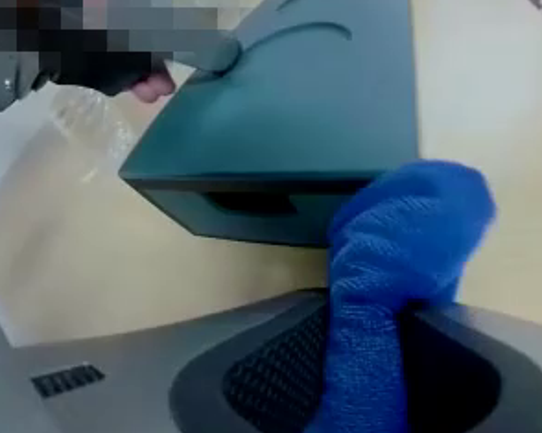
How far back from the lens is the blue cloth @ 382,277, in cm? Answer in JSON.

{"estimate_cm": 9.0}

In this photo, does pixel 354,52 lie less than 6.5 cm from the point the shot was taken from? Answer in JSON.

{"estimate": false}

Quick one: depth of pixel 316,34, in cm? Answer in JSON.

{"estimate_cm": 14.4}

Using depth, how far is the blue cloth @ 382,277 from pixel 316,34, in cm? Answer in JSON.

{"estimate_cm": 14.3}

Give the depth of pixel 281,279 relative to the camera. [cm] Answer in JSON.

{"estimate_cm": 15.1}

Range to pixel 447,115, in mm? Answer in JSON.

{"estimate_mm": 149}

